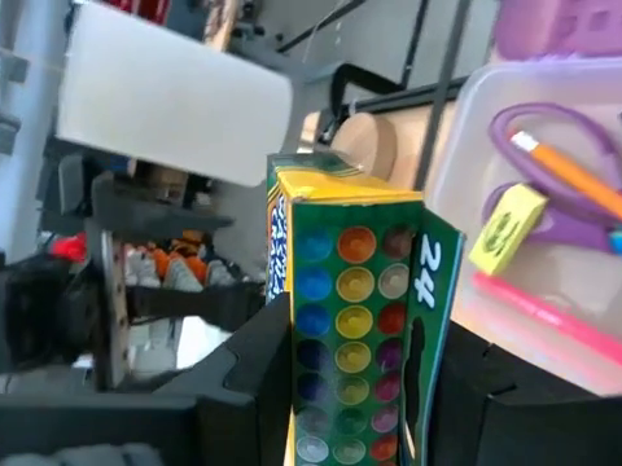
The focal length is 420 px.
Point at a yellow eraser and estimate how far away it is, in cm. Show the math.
Location: (520, 207)
Edge pixels: (482, 270), (531, 189)
Apparent span = √((531 − 482)² + (270 − 189)²) = 95 px
Real span ≈ 5.0 cm
Distance from the camera = focal length × real span ÷ apparent span = 420 × 5.0 ÷ 95 = 22.1 cm
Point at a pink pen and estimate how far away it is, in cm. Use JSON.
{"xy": [539, 310], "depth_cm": 20.5}
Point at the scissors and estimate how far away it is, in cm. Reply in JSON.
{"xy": [577, 224], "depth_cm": 19.4}
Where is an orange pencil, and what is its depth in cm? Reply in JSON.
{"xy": [560, 166], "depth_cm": 19.8}
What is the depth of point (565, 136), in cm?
20.6
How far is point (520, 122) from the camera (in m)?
0.23
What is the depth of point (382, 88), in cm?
72.2
